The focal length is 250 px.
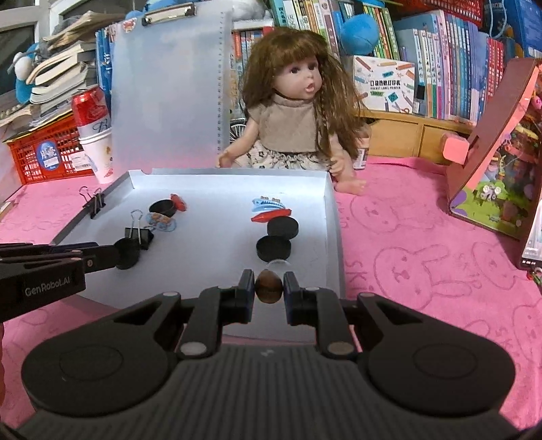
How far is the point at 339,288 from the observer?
0.17 m

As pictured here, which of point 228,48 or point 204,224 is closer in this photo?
point 204,224

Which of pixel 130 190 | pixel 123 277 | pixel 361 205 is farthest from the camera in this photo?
pixel 130 190

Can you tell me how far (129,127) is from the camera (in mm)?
370

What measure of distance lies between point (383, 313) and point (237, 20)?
0.44 m

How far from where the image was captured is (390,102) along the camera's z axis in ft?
1.22

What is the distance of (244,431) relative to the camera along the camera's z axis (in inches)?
1.26

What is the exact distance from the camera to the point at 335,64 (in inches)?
11.82

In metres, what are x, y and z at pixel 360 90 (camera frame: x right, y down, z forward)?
(0.156, -0.212, 0.368)

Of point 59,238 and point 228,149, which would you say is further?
point 228,149

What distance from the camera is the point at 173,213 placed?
295 mm

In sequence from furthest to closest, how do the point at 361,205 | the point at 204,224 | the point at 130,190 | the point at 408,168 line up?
the point at 408,168
the point at 130,190
the point at 361,205
the point at 204,224

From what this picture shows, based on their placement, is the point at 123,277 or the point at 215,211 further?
the point at 215,211

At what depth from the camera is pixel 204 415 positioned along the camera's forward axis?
35 millimetres

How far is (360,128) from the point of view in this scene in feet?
1.15

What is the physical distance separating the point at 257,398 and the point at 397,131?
1.503 ft

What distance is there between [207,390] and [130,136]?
437 mm

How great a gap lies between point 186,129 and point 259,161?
0.13m

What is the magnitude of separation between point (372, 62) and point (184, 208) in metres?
0.38

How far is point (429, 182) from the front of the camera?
353 millimetres

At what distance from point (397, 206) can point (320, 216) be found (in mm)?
113

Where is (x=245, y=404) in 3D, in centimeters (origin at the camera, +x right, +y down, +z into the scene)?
(-0.4, 3.6, 3.8)

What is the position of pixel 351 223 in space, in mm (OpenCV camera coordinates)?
(95, 8, 278)
